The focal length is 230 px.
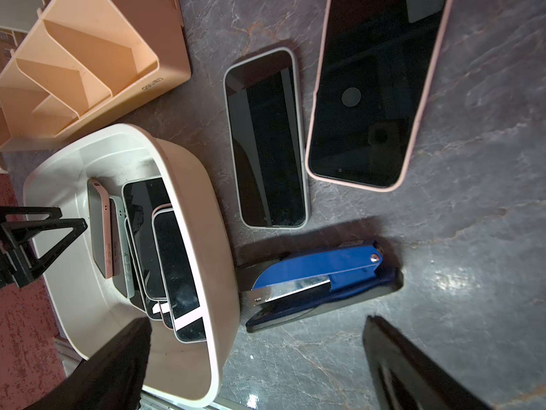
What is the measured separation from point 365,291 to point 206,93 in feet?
0.77

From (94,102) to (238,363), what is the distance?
375mm

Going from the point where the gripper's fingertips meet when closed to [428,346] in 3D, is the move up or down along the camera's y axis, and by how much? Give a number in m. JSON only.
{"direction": "down", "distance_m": 0.062}

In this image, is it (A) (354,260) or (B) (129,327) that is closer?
(B) (129,327)

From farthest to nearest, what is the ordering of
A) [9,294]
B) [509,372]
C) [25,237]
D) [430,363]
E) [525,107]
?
[9,294], [25,237], [509,372], [525,107], [430,363]

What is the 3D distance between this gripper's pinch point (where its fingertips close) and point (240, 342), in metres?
0.24

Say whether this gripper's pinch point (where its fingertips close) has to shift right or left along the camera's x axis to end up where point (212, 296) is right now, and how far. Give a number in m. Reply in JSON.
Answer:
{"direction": "left", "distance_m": 0.048}

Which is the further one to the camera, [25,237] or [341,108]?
[25,237]

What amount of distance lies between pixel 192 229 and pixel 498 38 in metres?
0.24

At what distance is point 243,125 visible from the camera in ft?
0.74

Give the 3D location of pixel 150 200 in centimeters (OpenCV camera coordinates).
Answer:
(-15.5, -0.6, 27.7)

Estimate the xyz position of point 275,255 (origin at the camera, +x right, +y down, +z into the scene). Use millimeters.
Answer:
(1, 49, 244)

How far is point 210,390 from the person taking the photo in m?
0.22

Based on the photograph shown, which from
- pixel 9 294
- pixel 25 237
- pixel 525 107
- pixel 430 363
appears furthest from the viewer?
pixel 9 294

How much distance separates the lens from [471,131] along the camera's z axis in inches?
6.51

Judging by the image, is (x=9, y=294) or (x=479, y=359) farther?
(x=9, y=294)

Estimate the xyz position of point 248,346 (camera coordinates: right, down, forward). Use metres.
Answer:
(-0.033, 0.168, 0.295)

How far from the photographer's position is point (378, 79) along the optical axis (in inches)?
6.88

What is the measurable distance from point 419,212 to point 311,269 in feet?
0.31

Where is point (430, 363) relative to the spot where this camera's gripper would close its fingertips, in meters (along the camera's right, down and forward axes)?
(0.056, -0.003, -0.019)

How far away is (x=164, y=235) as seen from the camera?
255mm

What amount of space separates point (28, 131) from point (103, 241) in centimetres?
17.3

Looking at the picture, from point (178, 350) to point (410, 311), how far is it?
11.29 inches

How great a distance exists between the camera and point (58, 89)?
0.26m

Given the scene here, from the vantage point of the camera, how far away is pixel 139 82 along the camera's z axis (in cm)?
22.0

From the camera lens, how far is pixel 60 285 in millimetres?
368

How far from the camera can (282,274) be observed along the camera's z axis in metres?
0.22
